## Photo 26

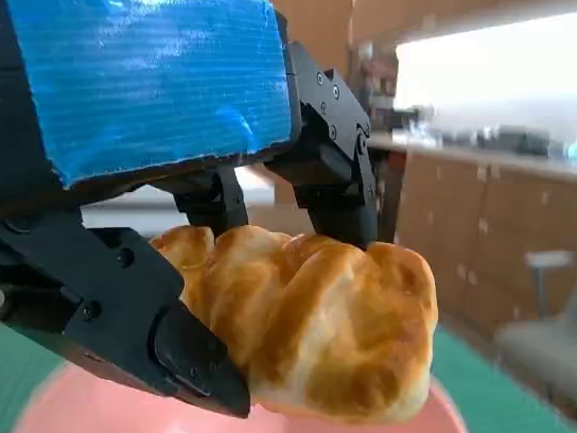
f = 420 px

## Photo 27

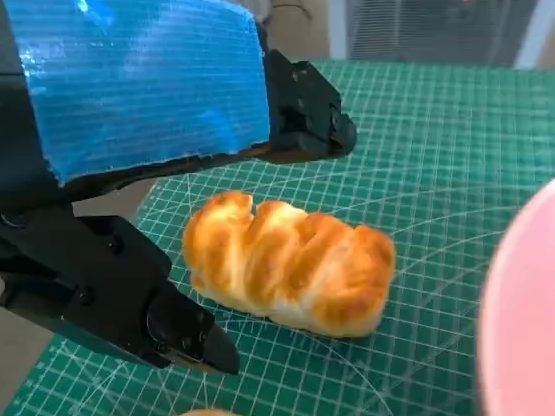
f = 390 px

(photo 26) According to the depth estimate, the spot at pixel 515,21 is 1.98 metres from the camera.
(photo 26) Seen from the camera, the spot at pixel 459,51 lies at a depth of 2.61 metres.
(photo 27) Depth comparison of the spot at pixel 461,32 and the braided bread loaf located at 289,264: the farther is the spot at pixel 461,32.
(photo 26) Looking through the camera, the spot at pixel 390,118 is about 3.15 metres away.
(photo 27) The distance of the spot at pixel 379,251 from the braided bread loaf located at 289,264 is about 0.04 metres.
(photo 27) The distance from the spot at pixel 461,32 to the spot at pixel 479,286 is 1.02 metres.
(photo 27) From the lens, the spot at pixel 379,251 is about 0.19 metres away.
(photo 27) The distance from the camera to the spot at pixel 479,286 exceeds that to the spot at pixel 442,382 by 0.03 metres.
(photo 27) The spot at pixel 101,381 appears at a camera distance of 0.20 metres.
